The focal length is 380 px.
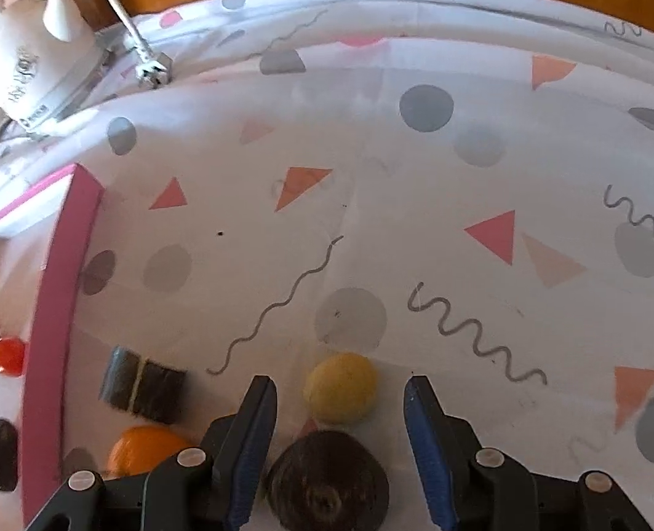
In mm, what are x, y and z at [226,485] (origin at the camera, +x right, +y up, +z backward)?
(-22, -46, -68)

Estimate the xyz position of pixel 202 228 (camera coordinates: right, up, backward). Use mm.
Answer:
(-69, 21, -201)

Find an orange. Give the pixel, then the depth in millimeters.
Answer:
[141,455], 118 millimeters

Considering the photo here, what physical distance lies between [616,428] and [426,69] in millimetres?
207

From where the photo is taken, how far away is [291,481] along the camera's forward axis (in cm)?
11.6

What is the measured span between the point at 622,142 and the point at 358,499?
218 millimetres

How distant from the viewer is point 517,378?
0.132m

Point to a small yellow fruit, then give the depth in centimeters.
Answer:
(341, 387), 13.0 centimeters

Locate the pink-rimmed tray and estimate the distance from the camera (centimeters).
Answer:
[58, 310], 18.1 centimeters

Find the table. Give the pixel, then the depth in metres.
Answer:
[532, 150], 0.175 metres

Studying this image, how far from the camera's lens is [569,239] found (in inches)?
5.98

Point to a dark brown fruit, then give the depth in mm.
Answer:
(328, 495), 110 mm

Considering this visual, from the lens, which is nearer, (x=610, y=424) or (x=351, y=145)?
(x=610, y=424)

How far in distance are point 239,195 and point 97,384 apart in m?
0.132

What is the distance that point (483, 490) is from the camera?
0.211 feet

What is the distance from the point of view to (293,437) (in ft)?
0.464

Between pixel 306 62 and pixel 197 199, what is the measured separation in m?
0.108

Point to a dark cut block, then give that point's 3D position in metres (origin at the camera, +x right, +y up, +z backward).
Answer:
(141, 389), at (-0.074, -0.049, -0.132)

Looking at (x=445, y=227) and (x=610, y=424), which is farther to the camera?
(x=445, y=227)

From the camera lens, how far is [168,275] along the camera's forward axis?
0.628ft

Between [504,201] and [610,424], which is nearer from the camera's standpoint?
[610,424]

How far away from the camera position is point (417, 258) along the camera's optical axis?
0.546ft

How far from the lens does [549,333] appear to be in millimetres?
136
